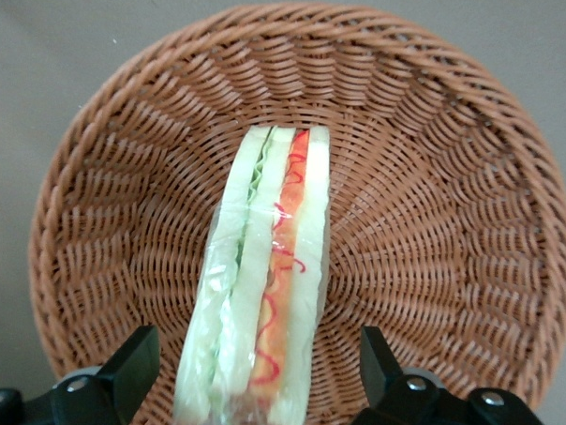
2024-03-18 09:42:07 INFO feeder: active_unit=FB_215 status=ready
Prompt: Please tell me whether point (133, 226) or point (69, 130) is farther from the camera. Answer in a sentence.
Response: Seen from the camera, of point (133, 226) and point (69, 130) the further one is point (133, 226).

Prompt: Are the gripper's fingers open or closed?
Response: Open

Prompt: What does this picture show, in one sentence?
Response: It shows a wrapped sandwich lying in a round wicker basket, with a black gripper's two fingers at the bottom edge.

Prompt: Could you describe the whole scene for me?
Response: A round brown woven basket sits on a plain grey surface, seen from above. Inside it is a sandwich in clear wrapping, with white bread, a green leafy edge and an orange filling marked with red squiggles. Two black gripper fingers reach in from the bottom of the view.

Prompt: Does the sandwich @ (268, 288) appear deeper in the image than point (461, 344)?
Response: No

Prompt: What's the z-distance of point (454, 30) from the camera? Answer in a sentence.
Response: Point (454, 30) lies at roughly 223 millimetres from the camera.

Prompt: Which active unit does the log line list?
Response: FB_215

